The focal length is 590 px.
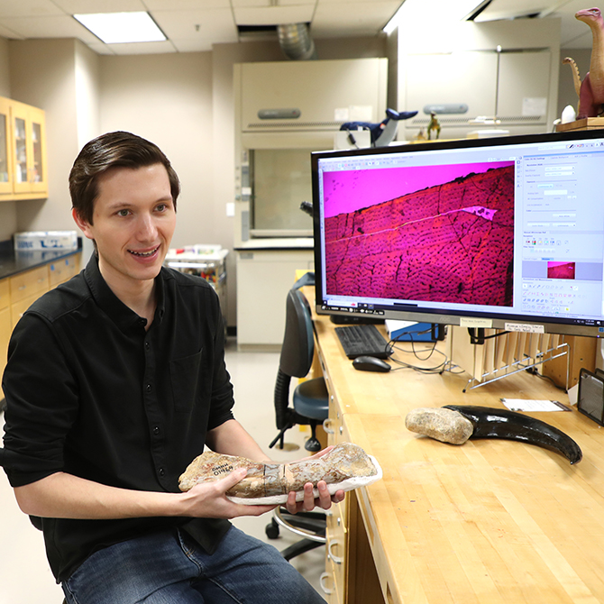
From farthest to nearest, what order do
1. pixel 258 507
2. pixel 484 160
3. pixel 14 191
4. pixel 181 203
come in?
pixel 181 203
pixel 14 191
pixel 484 160
pixel 258 507

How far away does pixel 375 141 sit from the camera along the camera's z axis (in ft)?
9.58

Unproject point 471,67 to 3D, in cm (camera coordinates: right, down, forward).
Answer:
(127, -176, 444)

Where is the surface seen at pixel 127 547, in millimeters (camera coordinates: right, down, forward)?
(-308, 433, 1027)

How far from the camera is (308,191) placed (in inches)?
201

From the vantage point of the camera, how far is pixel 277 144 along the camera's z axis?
477cm

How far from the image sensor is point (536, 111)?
4484mm

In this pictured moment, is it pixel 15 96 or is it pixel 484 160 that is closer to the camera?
pixel 484 160

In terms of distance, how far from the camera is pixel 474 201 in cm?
130

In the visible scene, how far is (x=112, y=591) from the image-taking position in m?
0.95

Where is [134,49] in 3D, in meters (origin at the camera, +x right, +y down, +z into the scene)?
(-1.44, -2.18, 5.10)

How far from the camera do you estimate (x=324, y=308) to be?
1607 mm

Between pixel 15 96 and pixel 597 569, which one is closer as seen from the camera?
pixel 597 569

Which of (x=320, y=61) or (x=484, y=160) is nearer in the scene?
(x=484, y=160)

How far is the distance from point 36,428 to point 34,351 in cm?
13

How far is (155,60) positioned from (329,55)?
1561 millimetres

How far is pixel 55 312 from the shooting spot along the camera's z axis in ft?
3.39

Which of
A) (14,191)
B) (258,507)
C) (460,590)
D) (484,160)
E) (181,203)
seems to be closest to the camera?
(460,590)

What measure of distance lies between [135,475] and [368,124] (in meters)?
2.23

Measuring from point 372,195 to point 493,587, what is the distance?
97cm

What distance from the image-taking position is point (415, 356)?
68.3 inches

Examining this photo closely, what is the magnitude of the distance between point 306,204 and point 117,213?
149 cm

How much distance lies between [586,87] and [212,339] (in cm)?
107
